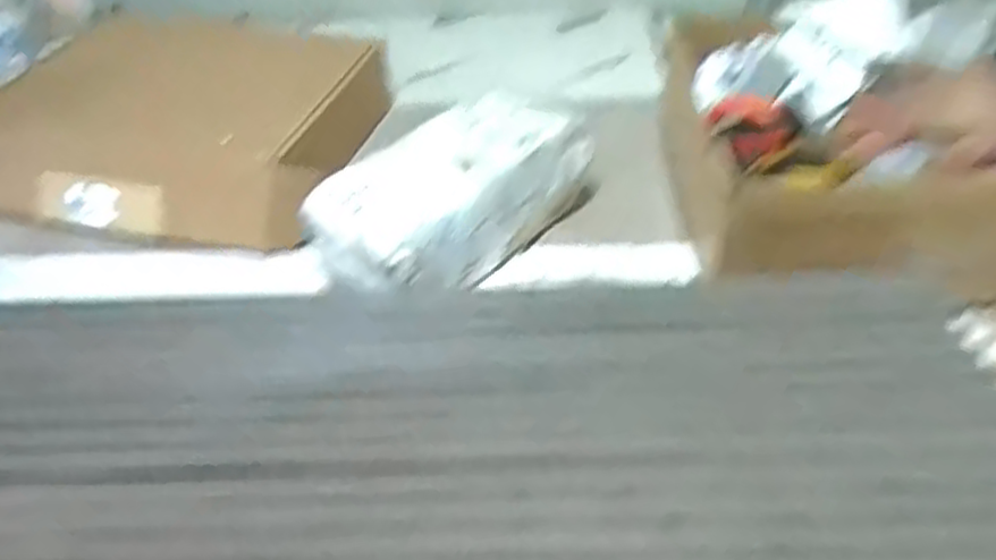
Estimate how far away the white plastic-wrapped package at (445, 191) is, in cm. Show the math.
Opposite edges: (333, 272), (586, 129)
True span ≈ 25.1 cm
Apparent span = √((586 − 333)² + (272 − 129)²) = 291 px
Focal length ≈ 820 px
Distance = focal length × true span ÷ apparent span = 820 × 25.1 ÷ 291 = 70.7 cm
